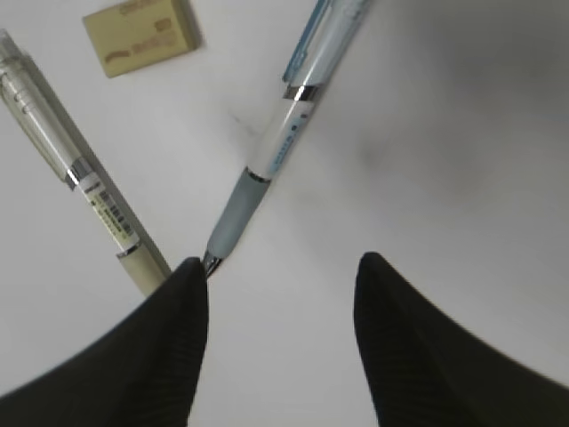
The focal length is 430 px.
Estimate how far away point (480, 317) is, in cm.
18.7
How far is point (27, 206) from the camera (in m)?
0.178
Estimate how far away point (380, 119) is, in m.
0.160
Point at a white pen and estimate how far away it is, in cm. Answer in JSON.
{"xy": [334, 21], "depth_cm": 14.2}
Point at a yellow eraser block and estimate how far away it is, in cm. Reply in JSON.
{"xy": [135, 35], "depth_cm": 14.3}
